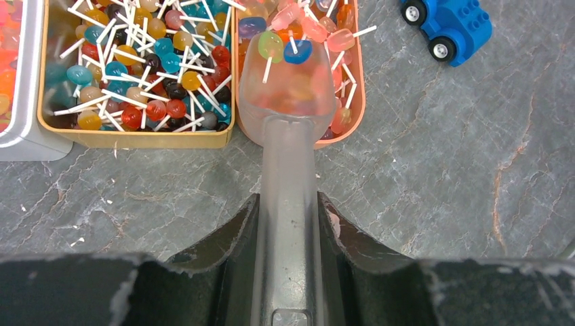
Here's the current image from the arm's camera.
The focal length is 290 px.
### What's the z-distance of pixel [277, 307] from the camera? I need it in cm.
Roughly 10.1 cm.

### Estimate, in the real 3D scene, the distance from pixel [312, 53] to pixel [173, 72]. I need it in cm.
Roughly 10.7 cm.

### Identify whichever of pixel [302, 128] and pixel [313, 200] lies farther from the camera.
Pixel [302, 128].

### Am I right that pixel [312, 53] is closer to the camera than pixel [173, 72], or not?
Yes.

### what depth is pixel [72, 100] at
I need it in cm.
Roughly 21.1 cm.

